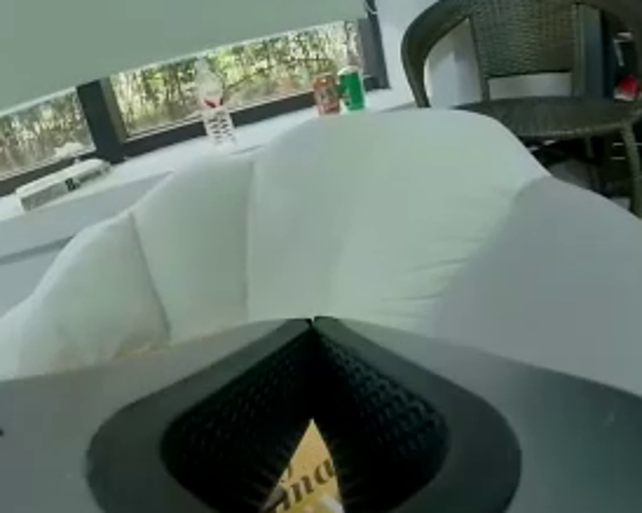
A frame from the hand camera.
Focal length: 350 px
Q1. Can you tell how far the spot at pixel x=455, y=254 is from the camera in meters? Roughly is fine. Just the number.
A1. 0.35

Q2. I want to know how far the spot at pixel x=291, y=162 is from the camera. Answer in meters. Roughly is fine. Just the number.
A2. 0.55

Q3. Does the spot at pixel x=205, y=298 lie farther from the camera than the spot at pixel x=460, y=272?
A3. yes

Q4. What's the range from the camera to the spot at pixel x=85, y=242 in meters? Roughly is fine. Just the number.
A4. 0.57

